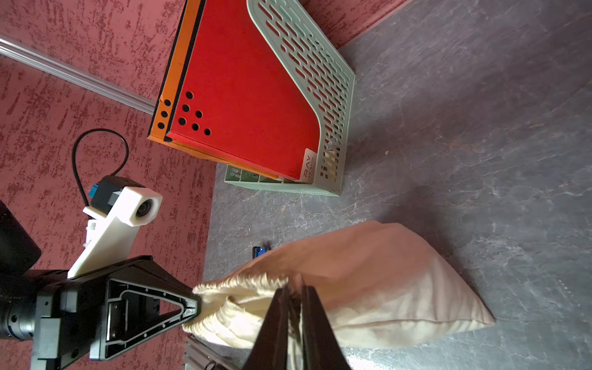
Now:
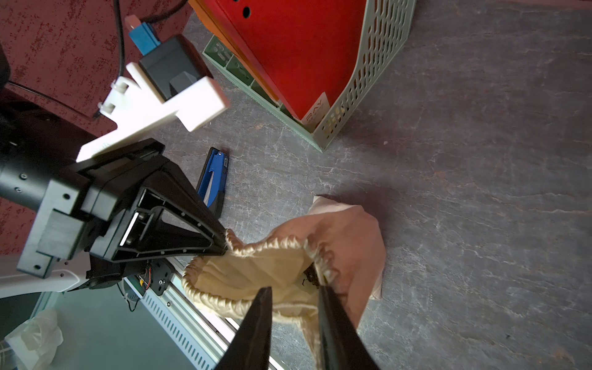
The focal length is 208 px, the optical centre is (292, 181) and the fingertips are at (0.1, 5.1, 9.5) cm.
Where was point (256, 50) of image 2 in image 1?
[232, 151]
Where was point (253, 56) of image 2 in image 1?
[234, 156]
